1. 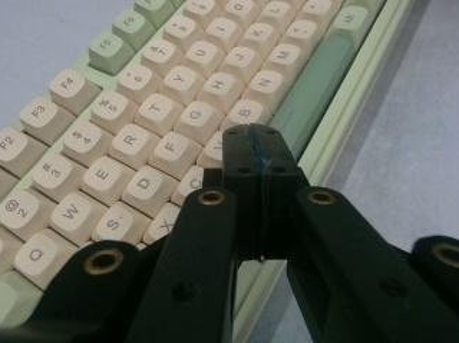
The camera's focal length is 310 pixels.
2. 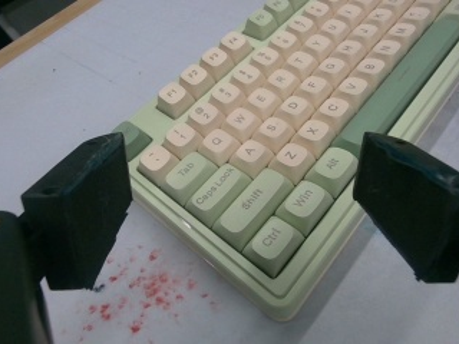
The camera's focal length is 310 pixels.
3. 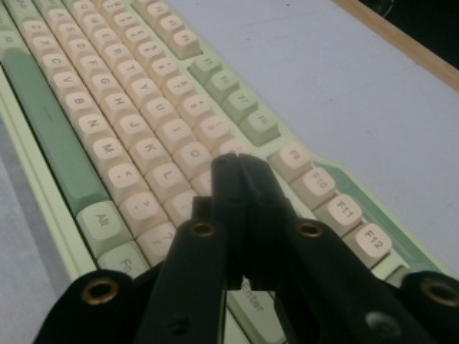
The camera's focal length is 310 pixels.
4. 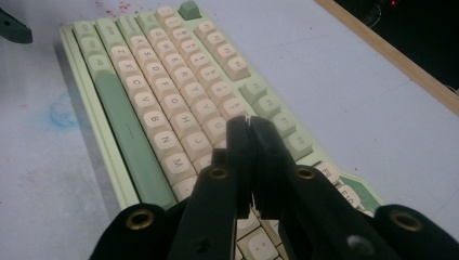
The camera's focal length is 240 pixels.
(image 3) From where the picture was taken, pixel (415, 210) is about 224 millimetres away.
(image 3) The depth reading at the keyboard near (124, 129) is 164 millimetres.
